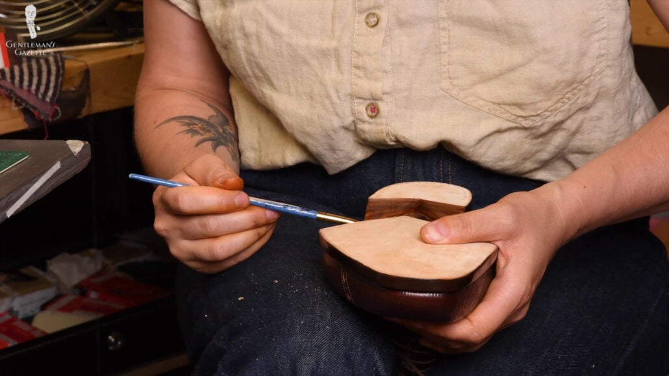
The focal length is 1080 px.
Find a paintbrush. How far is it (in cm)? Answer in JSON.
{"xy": [259, 202], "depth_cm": 77.5}
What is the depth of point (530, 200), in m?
0.721
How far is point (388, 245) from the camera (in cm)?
68.5
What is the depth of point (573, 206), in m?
0.740
